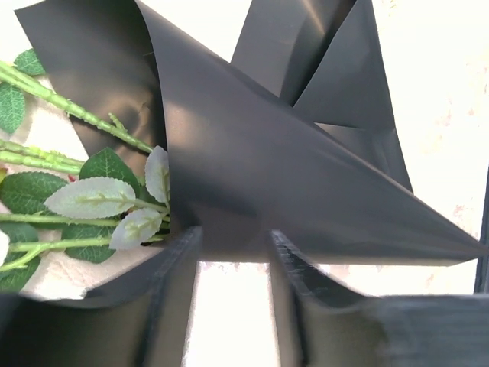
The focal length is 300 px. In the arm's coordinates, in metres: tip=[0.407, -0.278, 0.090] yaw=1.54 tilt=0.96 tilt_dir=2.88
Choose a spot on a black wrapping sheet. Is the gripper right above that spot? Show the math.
Black wrapping sheet: pixel (255, 168)
Where the gripper would land: (226, 233)
Gap right in the picture ≈ 0.012 m
Gap up in the picture ≈ 0.034 m
Picture right, in the arm's axes = (cos(yaw), sin(yaw)) = (cos(1.54), sin(1.54)) = (0.031, 1.000)
Picture up, in the arm's axes = (-sin(yaw), cos(yaw)) = (-1.000, 0.031)
Move = gap right × picture right + gap up × picture up = 0.012 × (0.031, 1.000) + 0.034 × (-1.000, 0.031) = (-0.034, 0.013) m
New position = tip + move = (0.407, -0.278) + (-0.034, 0.013) = (0.373, -0.265) m
Length of the move = √((-0.034)² + 0.013²) = 0.036 m
Lined up (within 0.02 m)? 0.036 ≥ 0.02, so no
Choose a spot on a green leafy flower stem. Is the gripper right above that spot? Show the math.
Green leafy flower stem: pixel (70, 107)
Where the gripper would land: (226, 233)
Gap right in the picture ≈ -0.086 m
Gap up in the picture ≈ 0.072 m
Picture right, in the arm's axes = (cos(yaw), sin(yaw)) = (cos(1.54), sin(1.54)) = (0.031, 1.000)
Picture up, in the arm's axes = (-sin(yaw), cos(yaw)) = (-1.000, 0.031)
Move = gap right × picture right + gap up × picture up = -0.086 × (0.031, 1.000) + 0.072 × (-1.000, 0.031) = (-0.075, -0.084) m
New position = tip + move = (0.407, -0.278) + (-0.075, -0.084) = (0.332, -0.362) m
Length of the move = √((-0.075)² + (-0.084)²) = 0.113 m
Lined up (within 0.02 m)? 0.113 ≥ 0.02, so no
